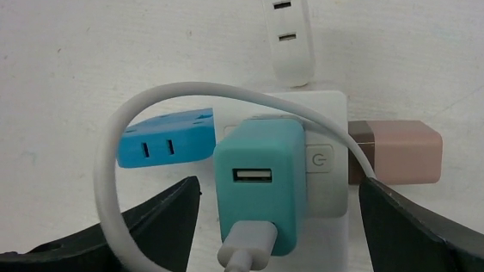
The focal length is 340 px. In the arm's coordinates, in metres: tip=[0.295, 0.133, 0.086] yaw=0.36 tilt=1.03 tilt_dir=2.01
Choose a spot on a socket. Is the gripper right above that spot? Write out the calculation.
Socket: at (325, 153)
Where the gripper would land: (278, 186)
Error right in the image ≈ 0.020 m
Error up in the image ≈ 0.014 m
Image right, in the arm's axes = (cos(yaw), sin(yaw)) = (cos(0.36), sin(0.36)) = (0.936, 0.352)
Image up, in the arm's axes = (-sin(yaw), cos(yaw)) = (-0.352, 0.936)
Move = error right · image right + error up · image up = 0.020 · (0.936, 0.352) + 0.014 · (-0.352, 0.936) = (0.014, 0.020) m
New position = tip + move = (0.295, 0.133) + (0.014, 0.020) = (0.309, 0.153) m
Length of the move = √(0.014² + 0.020²) = 0.024 m
Lined up (within 0.02 m)? 0.024 ≥ 0.02, so no
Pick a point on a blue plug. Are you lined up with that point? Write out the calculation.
Blue plug: at (174, 138)
Where the gripper would land: (278, 186)
Error right in the image ≈ -0.049 m
Error up in the image ≈ 0.023 m
Image right, in the arm's axes = (cos(yaw), sin(yaw)) = (cos(0.36), sin(0.36)) = (0.936, 0.352)
Image up, in the arm's axes = (-sin(yaw), cos(yaw)) = (-0.352, 0.936)
Move = error right · image right + error up · image up = -0.049 · (0.936, 0.352) + 0.023 · (-0.352, 0.936) = (-0.054, 0.004) m
New position = tip + move = (0.295, 0.133) + (-0.054, 0.004) = (0.241, 0.137) m
Length of the move = √((-0.054)² + 0.004²) = 0.054 m
Lined up (within 0.02 m)? 0.054 ≥ 0.02, so no
